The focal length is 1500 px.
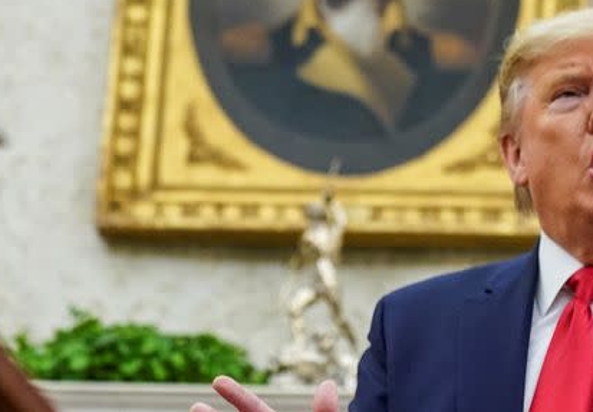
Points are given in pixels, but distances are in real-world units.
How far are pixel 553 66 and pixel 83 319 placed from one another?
2950mm

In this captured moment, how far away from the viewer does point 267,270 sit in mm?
5208

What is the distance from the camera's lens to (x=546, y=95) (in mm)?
2272

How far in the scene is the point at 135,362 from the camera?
15.3ft

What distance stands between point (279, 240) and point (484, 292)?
290 cm

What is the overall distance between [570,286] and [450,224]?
9.28 feet

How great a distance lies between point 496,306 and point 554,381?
0.21 m

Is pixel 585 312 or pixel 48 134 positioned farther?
pixel 48 134

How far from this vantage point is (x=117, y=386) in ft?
14.9

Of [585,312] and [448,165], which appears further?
[448,165]

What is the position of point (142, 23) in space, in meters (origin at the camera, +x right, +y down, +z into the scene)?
(-0.54, -0.64, 5.32)

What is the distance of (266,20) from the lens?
208 inches

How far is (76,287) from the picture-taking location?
17.3 ft

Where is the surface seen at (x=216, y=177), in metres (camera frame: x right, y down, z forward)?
(-0.28, -0.10, 5.18)

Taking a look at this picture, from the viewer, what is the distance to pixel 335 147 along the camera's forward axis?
203 inches

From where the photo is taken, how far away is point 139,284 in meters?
5.24

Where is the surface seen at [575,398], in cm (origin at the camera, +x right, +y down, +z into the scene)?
(38, 26, 199)

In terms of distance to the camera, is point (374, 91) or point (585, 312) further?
point (374, 91)

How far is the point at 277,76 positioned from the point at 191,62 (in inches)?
12.1

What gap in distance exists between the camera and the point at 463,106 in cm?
512

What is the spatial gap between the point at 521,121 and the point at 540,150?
9 centimetres
